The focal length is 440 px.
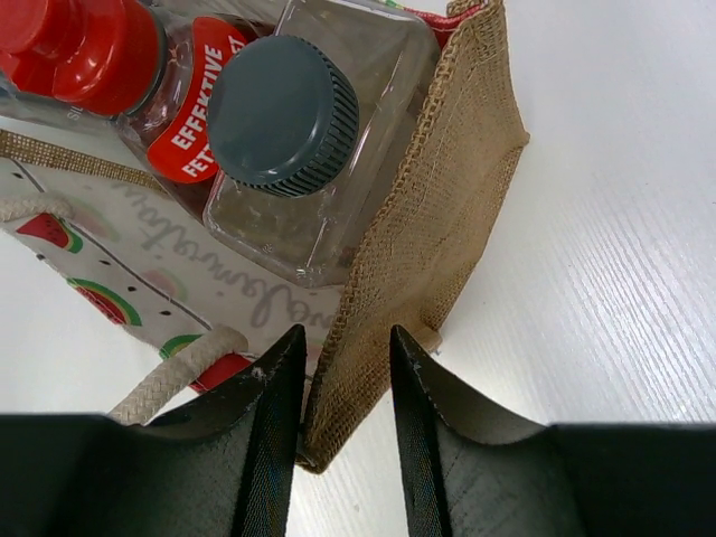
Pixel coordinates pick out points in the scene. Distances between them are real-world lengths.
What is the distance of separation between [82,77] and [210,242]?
5.56 inches

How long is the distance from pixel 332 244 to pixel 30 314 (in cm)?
40.6

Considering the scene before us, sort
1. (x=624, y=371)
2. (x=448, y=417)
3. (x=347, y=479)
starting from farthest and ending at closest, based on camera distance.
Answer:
(x=347, y=479)
(x=624, y=371)
(x=448, y=417)

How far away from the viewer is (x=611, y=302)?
9.19 inches

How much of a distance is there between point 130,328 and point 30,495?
0.149 metres

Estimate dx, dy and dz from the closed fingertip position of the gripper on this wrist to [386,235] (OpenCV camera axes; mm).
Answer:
(12, -30, -28)

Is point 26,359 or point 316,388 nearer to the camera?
point 316,388

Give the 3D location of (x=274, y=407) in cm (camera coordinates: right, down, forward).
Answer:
(-1.7, 2.7, 8.7)

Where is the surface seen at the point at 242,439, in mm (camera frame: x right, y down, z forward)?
(-17, 24, 63)

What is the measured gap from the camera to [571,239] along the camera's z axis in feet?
0.791

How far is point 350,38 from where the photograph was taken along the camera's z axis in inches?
4.37

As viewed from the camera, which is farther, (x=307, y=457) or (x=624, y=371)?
(x=624, y=371)

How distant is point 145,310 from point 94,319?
9.20 inches

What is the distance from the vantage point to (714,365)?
0.217 meters

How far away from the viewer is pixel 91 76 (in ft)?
0.322

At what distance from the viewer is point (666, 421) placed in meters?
0.223

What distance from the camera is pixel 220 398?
0.085 meters

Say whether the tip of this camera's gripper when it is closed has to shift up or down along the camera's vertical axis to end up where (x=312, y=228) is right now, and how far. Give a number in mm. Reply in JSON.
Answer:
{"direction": "up", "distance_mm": 31}

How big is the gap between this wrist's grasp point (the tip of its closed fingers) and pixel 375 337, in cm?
1.1

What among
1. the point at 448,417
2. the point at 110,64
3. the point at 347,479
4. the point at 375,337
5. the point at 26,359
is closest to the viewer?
the point at 448,417

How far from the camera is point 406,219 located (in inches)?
5.06

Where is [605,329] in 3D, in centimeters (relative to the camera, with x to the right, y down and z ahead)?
(13.3, 3.1, 23.4)

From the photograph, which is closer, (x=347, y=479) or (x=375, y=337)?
(x=375, y=337)

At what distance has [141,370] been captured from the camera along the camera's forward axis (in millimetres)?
346

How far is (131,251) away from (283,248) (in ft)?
0.406

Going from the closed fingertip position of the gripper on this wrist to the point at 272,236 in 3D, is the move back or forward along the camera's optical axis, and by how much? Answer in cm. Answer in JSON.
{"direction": "back", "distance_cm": 3.3}

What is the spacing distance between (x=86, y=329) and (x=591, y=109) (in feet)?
1.332
